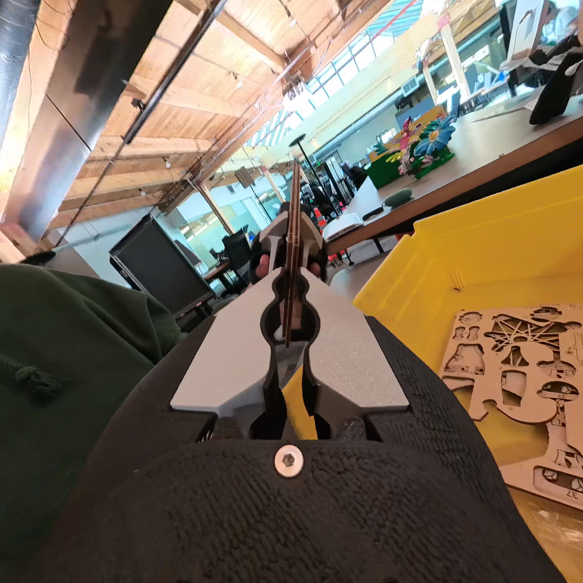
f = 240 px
1. Which one is closer to the lens, the yellow bin located at (473, 252) or pixel (383, 286), in this image?
pixel (383, 286)
2. Let me know the depth of pixel (444, 41). [m]
4.5
3. From where this photo was taken, how far away is pixel (481, 417)? [m]
0.2
4. How far is pixel (407, 66) from me, looking through this camera? [m]
4.9
